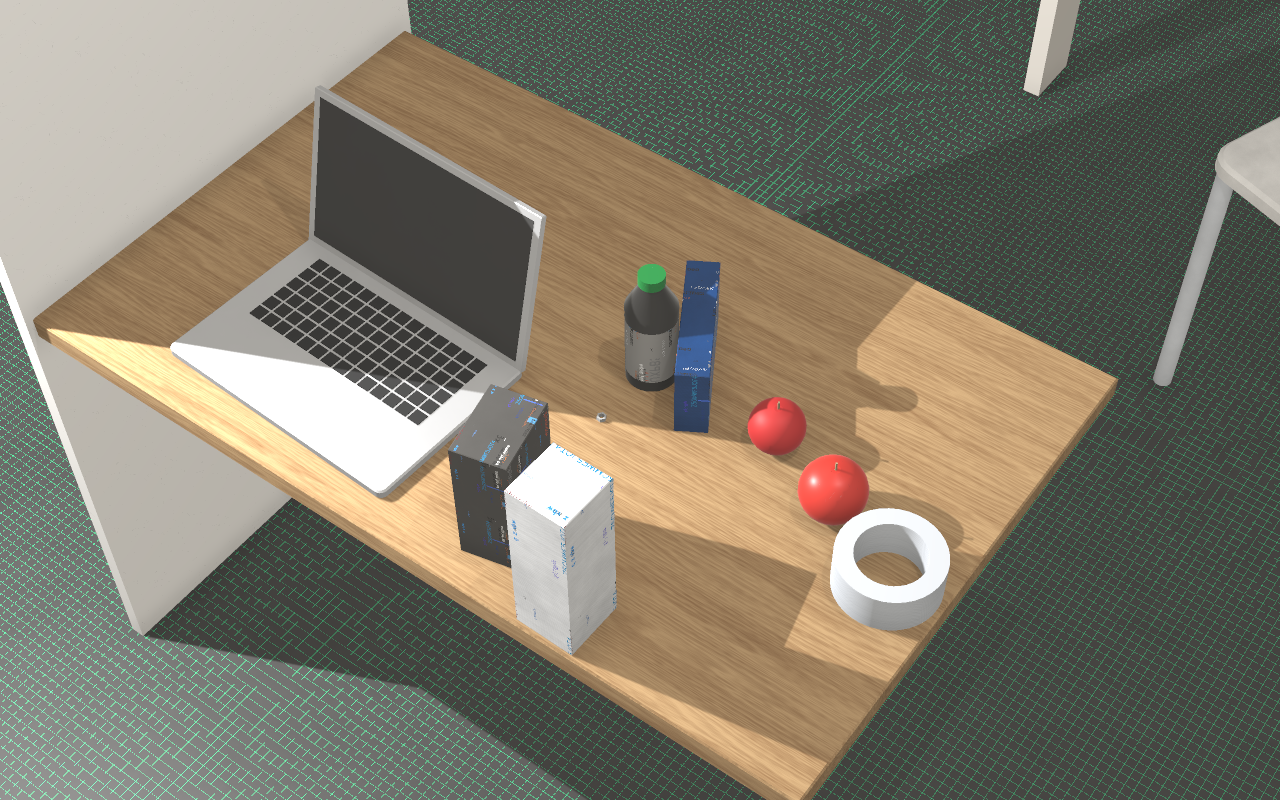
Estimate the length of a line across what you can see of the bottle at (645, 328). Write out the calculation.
Real size ~ 5.7 cm
Edges: (624, 328), (678, 328)
Size in the image = 678 - 624 = 54 px
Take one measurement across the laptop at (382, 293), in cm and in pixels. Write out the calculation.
Real size ~ 34.2 cm
Edges: (297, 441), (457, 164)
Size in the image = sqrt((457 - 297)**2 + (441 - 164)**2) = 320 px
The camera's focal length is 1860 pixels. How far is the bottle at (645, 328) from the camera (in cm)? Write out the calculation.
Depth = focal length * real size / size in the image = 1860 * 5.7 / 54 = 196.3 cm
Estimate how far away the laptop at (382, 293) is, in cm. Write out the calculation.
Depth = focal length * real size / size in the image = 1860 * 34.2 / 320 = 198.8 cm
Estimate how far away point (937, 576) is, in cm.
182.0
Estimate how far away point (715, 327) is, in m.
2.01
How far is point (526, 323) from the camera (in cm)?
200.5
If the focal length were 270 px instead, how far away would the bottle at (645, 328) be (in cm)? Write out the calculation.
Depth = focal length * real size / size in the image = 270 * 5.7 / 54 = 28.5 cm
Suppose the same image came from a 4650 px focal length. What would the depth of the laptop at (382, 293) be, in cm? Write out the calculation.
Depth = focal length * real size / size in the image = 4650 * 34.2 / 320 = 497.0 cm
